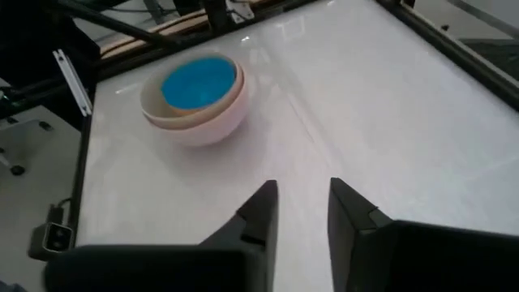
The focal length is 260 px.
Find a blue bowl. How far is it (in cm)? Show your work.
Position in the image: (199, 81)
Endpoints: (165, 100), (234, 65)
Apparent span = √((234 − 165)² + (100 − 65)²) = 77 px
Physical span ≈ 13.7 cm
Depth = focal length × physical span ÷ apparent span = 260 × 13.7 ÷ 77 = 46.3 cm
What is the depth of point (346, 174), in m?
0.412
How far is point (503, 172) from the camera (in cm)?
36.1
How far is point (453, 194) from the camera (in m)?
0.360
